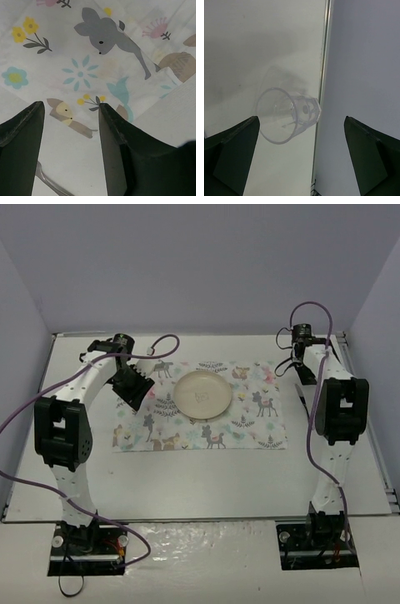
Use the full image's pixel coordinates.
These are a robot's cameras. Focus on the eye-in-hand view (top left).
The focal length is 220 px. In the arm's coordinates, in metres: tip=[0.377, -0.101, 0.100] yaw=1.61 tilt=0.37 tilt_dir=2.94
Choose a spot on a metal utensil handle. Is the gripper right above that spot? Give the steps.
Metal utensil handle: pixel (62, 192)
Spot straight below the gripper: (66, 59)
Gap right in the picture ≈ -0.013 m
Gap up in the picture ≈ -0.234 m
Picture right, in the arm's axes = (cos(yaw), sin(yaw)) = (cos(1.61), sin(1.61)) = (-0.039, 0.999)
Picture up, in the arm's axes = (-sin(yaw), cos(yaw)) = (-0.999, -0.039)
Move = gap right * picture right + gap up * picture up = -0.013 * (-0.039, 0.999) + (-0.234) * (-0.999, -0.039) = (0.234, -0.004) m
Target = tip + move = (0.377, -0.101) + (0.234, -0.004) = (0.611, -0.105) m
Length of the move = sqrt(0.234^2 + (-0.004)^2) = 0.234 m
Lined up (within 0.02 m)? 0.234 >= 0.02, so no
